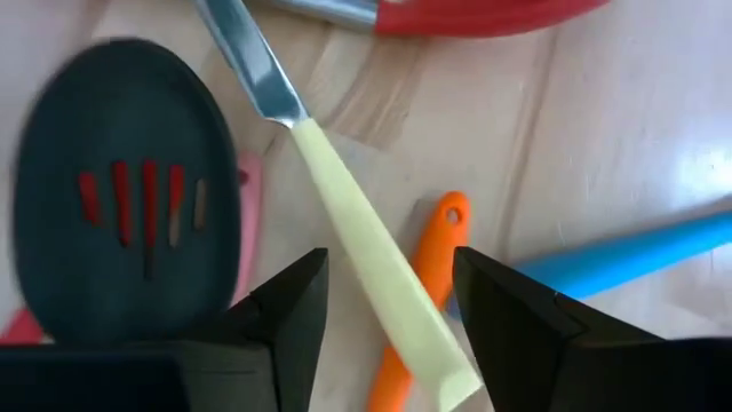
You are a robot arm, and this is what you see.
- How far does the arm still need to advance before the fingertips are even with the orange spatula near (438, 250) (meters)? Round it. Answer in a sentence.
- Moving straight along its axis, the tool tip reaches the level of the orange spatula near (438, 250) after 0.04 metres.
- How far does the arm still need to advance before the fingertips are even with the yellow-handled knife near (366, 253) (meters)? Round it. Answer in a sentence.
- Moving straight along its axis, the tool tip reaches the level of the yellow-handled knife near (366, 253) after 0.02 metres.
- How far does the arm still need to advance before the fingertips are even with the black slotted spoon near (126, 195) (meters)? Round it. Answer in a sentence.
- Moving straight along its axis, the tool tip reaches the level of the black slotted spoon near (126, 195) after 0.02 metres.
